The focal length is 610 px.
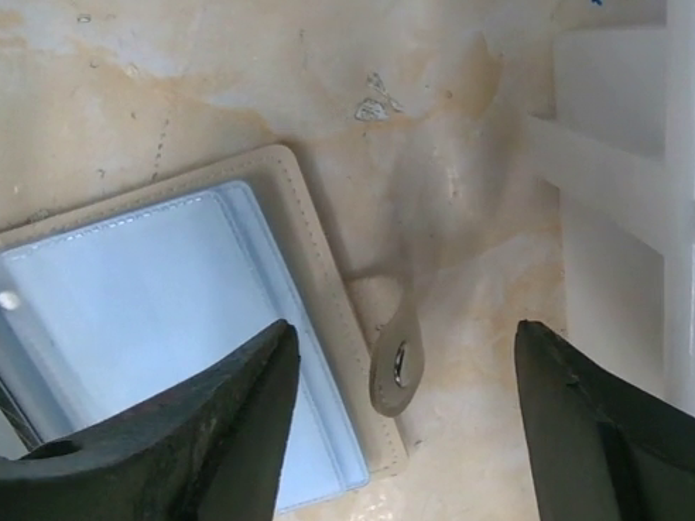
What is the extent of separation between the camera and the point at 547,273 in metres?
0.17

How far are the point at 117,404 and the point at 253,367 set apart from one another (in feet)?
0.27

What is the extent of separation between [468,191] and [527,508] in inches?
4.47

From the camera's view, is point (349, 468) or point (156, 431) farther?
point (349, 468)

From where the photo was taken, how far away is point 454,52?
15.0 cm

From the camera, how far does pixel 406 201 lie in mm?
162

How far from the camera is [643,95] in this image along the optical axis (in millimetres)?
104

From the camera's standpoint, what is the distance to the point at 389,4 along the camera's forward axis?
145mm

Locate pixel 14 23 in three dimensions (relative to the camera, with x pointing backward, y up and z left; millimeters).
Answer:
(-144, 53, 73)

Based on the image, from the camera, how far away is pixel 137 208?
0.514ft

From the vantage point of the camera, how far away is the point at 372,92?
15.2 cm

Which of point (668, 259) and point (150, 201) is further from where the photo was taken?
point (150, 201)

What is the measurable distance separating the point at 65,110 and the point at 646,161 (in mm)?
129

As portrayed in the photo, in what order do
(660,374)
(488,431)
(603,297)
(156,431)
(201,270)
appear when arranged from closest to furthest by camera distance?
(156,431) → (660,374) → (603,297) → (201,270) → (488,431)

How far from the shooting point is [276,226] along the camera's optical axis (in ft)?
0.54

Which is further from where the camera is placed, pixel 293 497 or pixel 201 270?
pixel 293 497

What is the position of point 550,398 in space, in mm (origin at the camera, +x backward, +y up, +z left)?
(-107, -25, -37)

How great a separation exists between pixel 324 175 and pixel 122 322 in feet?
0.22

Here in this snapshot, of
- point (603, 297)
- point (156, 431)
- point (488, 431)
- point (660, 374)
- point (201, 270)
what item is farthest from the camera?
point (488, 431)

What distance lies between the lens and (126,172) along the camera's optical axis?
157 millimetres

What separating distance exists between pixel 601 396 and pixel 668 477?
0.04 metres

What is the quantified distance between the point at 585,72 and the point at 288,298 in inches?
3.73

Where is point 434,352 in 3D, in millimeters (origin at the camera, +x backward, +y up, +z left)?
(-179, -27, -26)
